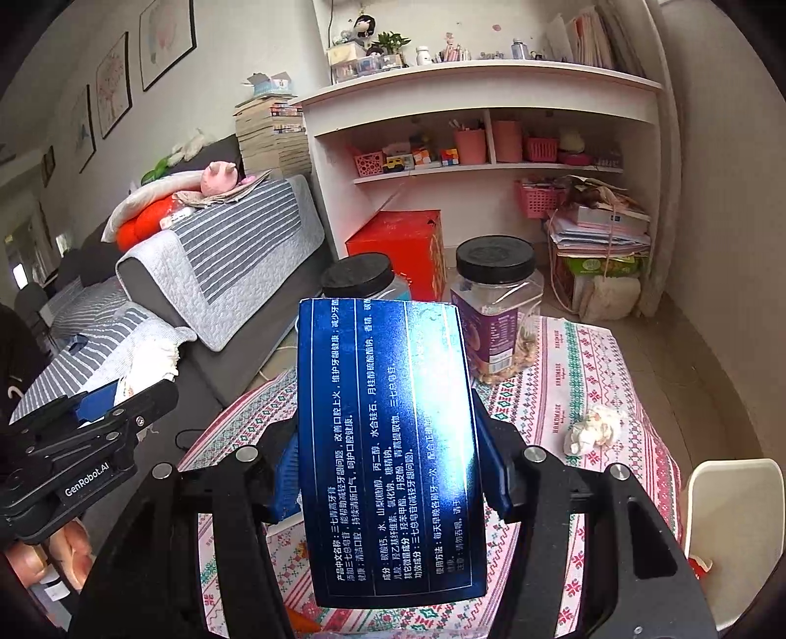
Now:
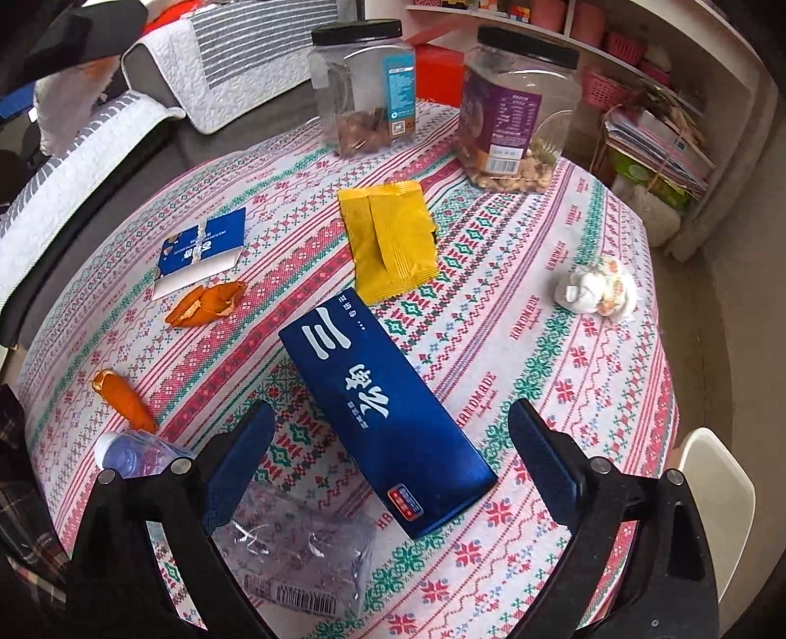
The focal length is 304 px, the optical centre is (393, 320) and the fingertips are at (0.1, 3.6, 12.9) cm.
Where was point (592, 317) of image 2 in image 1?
[593, 450]
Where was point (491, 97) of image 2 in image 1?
[482, 324]
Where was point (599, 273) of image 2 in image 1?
[589, 427]
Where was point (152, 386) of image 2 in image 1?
[300, 599]
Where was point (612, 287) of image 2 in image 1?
[600, 430]
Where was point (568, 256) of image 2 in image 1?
[565, 415]
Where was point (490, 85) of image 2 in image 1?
[480, 315]
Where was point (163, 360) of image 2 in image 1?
[302, 581]
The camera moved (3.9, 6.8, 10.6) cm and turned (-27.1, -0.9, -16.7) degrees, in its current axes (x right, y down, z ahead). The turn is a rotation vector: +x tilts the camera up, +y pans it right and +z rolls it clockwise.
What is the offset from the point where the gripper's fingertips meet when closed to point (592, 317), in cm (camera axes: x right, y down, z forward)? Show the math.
In image 1: (593, 450)
Lens distortion: too large to triangulate
Depth by eye ≈ 19.3 cm
Right of the camera ≈ 15.1 cm
Down from the camera ≈ -0.3 cm
Offset = (right, down, depth) - fingertips = (15.1, -0.3, 19.3) - (0.1, 3.6, 12.9) = (15.0, -3.9, 6.4) cm
Between the fingers? no
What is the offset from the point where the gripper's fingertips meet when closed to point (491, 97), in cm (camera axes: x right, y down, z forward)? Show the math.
In image 1: (482, 324)
Lens distortion: too large to triangulate
Depth by eye ≈ 18.8 cm
Right of the camera ≈ 8.0 cm
Down from the camera ≈ -18.2 cm
Offset = (right, down, depth) - fingertips = (8.0, -18.2, 18.8) - (0.1, 3.6, 12.9) = (7.9, -21.8, 5.9) cm
Between the fingers? no
